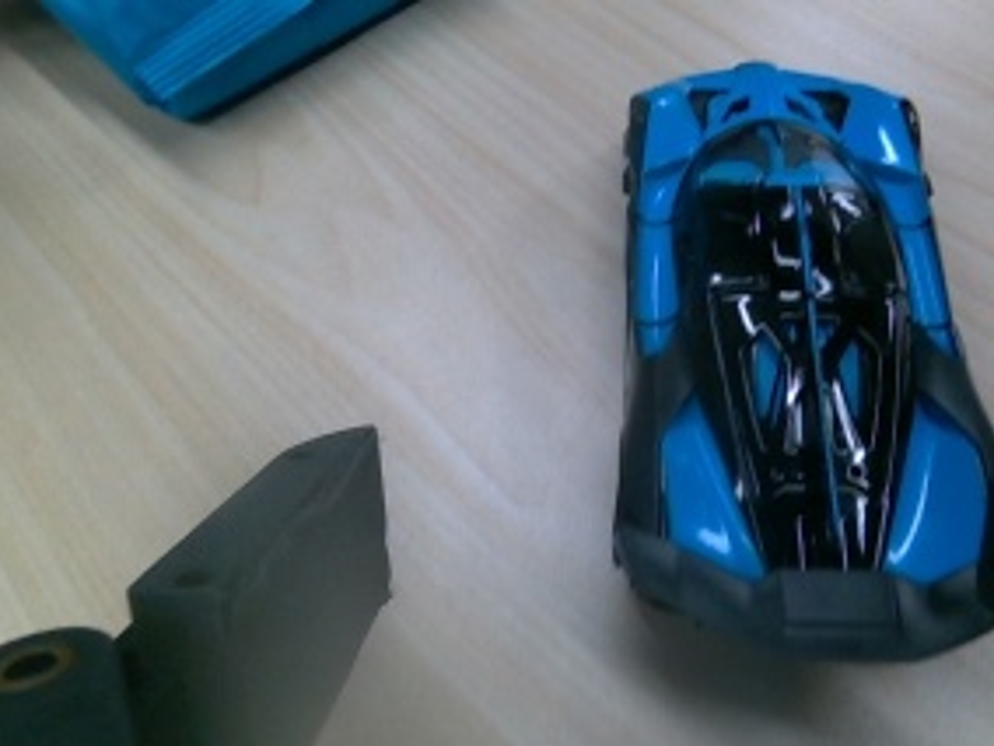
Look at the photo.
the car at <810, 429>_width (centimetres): 6
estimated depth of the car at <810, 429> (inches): 5
